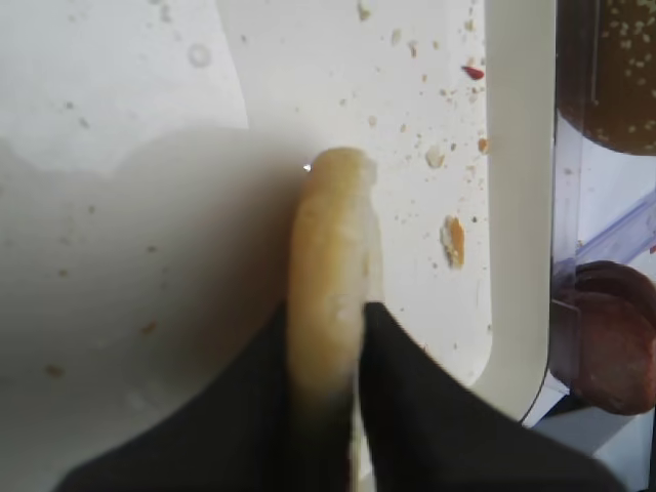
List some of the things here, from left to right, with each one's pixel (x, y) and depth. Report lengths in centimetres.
- bread crumb: [54, 371]; 12.2 cm
- white tray: [153, 154]; 12.4 cm
- bread crumb: [434, 157]; 18.9 cm
- bread crumb: [452, 233]; 20.6 cm
- red flake: [475, 73]; 19.3 cm
- brown round food: [606, 68]; 18.5 cm
- brown round food: [617, 373]; 22.2 cm

